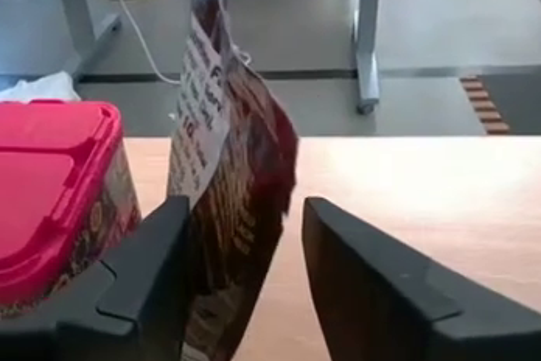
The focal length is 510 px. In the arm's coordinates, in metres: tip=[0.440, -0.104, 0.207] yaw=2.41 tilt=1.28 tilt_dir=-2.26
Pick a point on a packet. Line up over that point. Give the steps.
Packet: at (230, 161)
Where the gripper would land: (251, 216)
Offset right in the image ≈ -0.003 m
Offset up in the image ≈ 0.002 m
Image right, in the arm's axes = (cos(yaw), sin(yaw)) = (cos(2.41), sin(2.41)) = (-0.744, 0.668)
Image up, in the arm's axes = (-sin(yaw), cos(yaw)) = (-0.668, -0.744)
Move = offset right × image right + offset up × image up = -0.003 × (-0.744, 0.668) + 0.002 × (-0.668, -0.744) = (0.001, -0.003) m
Goal = tip + move = (0.440, -0.104) + (0.001, -0.003) = (0.441, -0.107) m
Length of the move = √(0.001² + (-0.003)²) = 0.003 m
Already lined up (within 0.02 m)? 0.003 < 0.02, so yes
